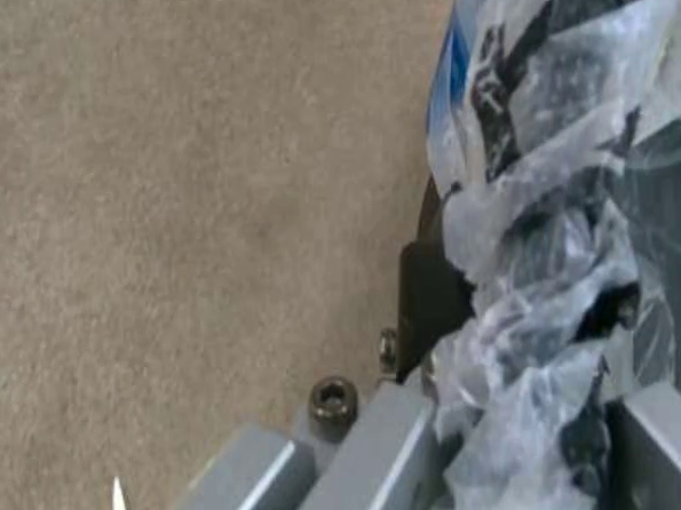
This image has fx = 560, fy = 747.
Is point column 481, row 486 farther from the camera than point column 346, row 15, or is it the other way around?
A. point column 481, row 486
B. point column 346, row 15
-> B
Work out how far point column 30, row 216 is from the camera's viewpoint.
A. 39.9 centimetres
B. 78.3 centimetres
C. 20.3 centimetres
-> A
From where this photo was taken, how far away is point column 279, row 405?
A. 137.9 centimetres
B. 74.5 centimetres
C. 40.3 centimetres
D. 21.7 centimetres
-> C
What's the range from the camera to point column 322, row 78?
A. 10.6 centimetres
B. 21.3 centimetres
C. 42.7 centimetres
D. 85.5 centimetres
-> C
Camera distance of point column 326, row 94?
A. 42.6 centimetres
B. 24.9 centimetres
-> A
